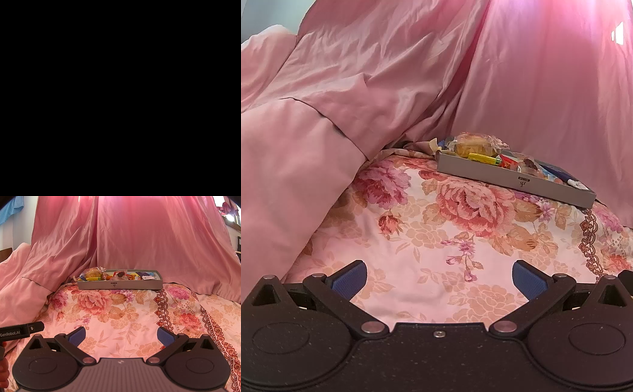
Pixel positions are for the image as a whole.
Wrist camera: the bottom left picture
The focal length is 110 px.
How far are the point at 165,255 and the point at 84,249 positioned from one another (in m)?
0.476

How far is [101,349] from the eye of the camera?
0.879ft

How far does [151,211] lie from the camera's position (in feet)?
1.577

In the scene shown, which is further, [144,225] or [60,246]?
[60,246]

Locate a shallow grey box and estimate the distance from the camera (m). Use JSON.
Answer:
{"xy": [120, 286], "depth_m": 0.410}

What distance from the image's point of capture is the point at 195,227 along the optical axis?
396 mm

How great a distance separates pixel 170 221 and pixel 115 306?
59.2 cm

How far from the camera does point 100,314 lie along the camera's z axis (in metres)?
0.395

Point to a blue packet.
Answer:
(143,274)

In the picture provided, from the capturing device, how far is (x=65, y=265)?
493 mm

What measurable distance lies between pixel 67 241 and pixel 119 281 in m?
0.508

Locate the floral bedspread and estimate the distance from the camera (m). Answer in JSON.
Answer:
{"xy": [120, 313], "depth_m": 0.385}

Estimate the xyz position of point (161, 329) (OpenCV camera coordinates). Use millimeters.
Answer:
(44, 32, 116)

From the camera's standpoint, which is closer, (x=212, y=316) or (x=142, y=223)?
(x=212, y=316)

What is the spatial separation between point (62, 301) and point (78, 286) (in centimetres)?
9.8

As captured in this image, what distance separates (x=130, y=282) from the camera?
0.397 meters

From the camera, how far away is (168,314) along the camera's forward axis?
0.362 m

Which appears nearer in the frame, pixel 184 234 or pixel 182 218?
pixel 182 218

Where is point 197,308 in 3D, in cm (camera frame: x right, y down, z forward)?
(27.1, 2.5, 33.2)

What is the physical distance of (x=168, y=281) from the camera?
1.808 ft
